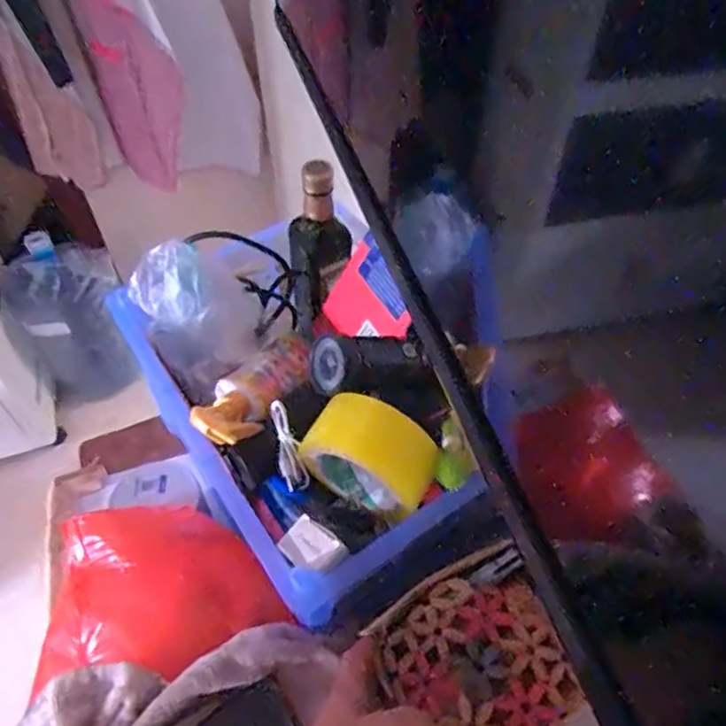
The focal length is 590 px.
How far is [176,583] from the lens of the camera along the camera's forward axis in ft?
1.674

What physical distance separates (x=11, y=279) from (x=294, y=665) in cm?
139.1

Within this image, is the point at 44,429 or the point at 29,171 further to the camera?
the point at 44,429

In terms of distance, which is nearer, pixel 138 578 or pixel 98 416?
pixel 138 578

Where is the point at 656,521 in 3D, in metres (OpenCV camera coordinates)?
(0.244, 0.132, 0.492)

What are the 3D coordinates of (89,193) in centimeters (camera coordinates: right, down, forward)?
(-73.3, -45.5, 158.9)

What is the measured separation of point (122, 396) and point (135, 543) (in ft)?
4.234

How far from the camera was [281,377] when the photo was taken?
0.604 meters

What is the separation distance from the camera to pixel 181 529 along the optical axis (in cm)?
51.6

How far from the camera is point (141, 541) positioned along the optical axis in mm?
505

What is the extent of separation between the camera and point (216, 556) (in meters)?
0.522

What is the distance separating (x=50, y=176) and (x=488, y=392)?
1287 mm

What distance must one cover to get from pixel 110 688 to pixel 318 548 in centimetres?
18.0

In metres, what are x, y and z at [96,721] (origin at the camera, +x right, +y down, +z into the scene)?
(-0.186, 0.249, 0.412)

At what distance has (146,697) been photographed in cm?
41.8

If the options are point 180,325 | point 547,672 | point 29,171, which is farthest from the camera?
point 29,171

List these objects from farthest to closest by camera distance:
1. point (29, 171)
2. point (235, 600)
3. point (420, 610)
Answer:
point (29, 171) > point (235, 600) > point (420, 610)

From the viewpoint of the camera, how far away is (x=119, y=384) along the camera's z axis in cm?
169.2

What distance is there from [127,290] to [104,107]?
945 millimetres

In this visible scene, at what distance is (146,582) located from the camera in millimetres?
505

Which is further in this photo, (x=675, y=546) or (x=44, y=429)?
(x=44, y=429)

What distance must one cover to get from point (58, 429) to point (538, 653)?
1516mm

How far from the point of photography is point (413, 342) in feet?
1.698
